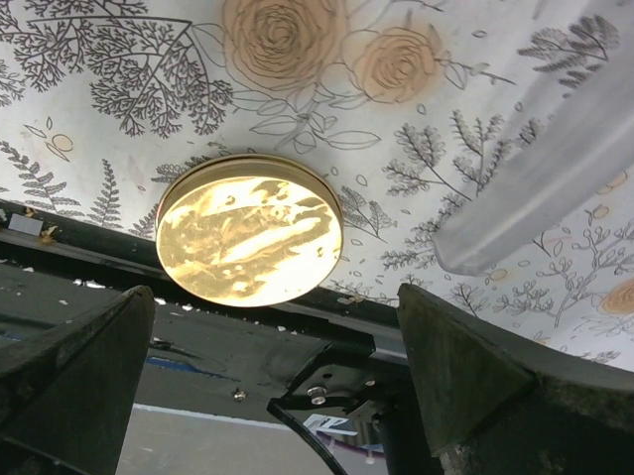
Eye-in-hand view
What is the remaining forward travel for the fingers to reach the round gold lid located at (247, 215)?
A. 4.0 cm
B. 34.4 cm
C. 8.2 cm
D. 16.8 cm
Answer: A. 4.0 cm
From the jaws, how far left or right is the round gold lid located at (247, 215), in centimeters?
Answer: Left 1.1 cm.
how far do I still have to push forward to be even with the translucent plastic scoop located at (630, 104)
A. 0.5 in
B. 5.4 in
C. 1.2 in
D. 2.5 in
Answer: D. 2.5 in
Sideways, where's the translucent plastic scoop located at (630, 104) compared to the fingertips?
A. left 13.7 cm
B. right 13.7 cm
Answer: B. right 13.7 cm
